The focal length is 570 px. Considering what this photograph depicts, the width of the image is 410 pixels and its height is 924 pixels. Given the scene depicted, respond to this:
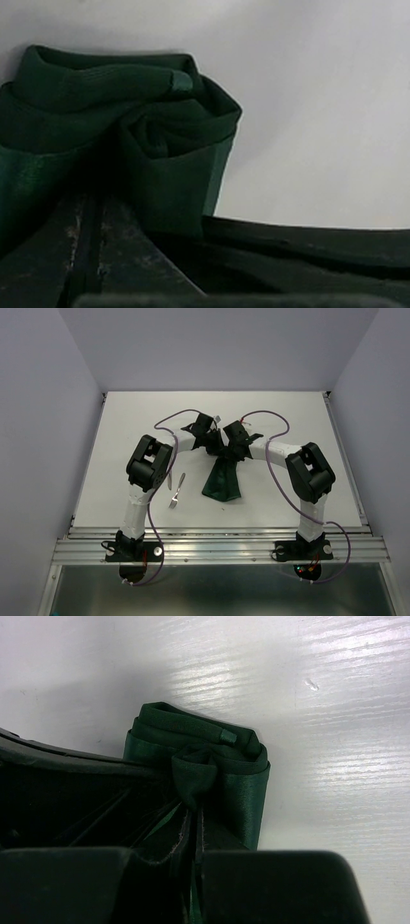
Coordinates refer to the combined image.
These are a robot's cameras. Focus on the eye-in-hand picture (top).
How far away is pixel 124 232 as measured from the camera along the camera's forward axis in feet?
0.344

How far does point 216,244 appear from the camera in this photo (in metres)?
0.143

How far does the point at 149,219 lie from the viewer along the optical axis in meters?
0.138

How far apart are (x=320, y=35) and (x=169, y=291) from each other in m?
0.161

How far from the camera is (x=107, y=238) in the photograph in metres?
0.101

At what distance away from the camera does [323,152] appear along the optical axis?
0.267 meters

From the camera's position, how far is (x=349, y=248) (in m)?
0.135

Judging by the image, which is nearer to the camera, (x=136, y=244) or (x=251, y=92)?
(x=136, y=244)

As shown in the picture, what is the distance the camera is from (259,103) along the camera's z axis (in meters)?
0.206

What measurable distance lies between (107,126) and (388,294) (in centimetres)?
6.9

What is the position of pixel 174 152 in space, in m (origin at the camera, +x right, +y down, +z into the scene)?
(-0.008, 0.000, 0.146)

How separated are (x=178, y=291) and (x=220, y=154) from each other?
0.258 feet

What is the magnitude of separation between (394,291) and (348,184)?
0.191 metres

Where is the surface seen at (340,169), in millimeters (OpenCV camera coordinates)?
(65, 8, 292)

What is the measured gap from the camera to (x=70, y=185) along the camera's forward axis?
131 millimetres

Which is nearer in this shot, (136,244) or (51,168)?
(136,244)

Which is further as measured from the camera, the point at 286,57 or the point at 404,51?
the point at 404,51
